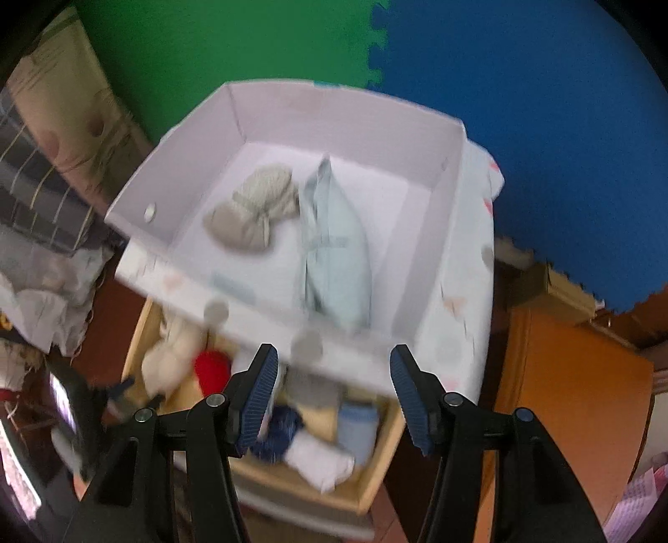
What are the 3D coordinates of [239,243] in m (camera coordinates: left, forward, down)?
(0.099, 0.255, -0.040)

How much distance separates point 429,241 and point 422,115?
5.18 inches

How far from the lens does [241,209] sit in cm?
24.3

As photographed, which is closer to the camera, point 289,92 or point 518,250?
point 289,92

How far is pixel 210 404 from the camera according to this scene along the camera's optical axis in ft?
0.234

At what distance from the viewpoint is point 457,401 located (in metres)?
0.071

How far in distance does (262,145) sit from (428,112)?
0.778ft

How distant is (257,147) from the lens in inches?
13.00

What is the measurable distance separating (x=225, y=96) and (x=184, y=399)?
0.464 m

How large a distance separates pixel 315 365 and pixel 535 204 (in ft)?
1.677

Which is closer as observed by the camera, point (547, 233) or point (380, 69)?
point (380, 69)

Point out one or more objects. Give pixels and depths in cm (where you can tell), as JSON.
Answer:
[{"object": "white box", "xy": [175, 187], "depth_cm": 25.1}, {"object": "orange cabinet", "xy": [573, 401]}, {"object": "drawer", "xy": [375, 472], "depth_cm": 25.9}]

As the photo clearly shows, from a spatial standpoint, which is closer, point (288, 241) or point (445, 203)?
point (445, 203)

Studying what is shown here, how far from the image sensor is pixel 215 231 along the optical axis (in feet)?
0.833

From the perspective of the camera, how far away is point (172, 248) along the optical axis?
280mm

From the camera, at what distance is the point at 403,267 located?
267 millimetres

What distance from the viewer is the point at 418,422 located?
0.073 m

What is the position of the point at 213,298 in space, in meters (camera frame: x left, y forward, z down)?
(0.132, 0.262, 0.018)
